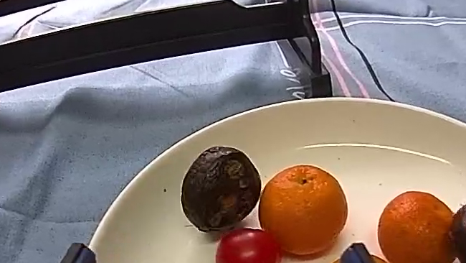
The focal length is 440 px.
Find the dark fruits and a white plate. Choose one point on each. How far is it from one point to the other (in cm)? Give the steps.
Dark fruits: at (221, 188), depth ≈ 21.3 cm
White plate: at (366, 128), depth ≈ 26.6 cm
Difference across the image ≈ 9.7 cm
Depth difference = 26.6 - 21.3 = 5.3 cm
Distance = sqrt(difference across the image^2 + depth difference^2) = sqrt(9.7^2 + 5.3^2) = 11.1 cm
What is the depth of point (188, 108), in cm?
34.9
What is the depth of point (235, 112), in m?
0.339
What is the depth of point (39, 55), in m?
0.346
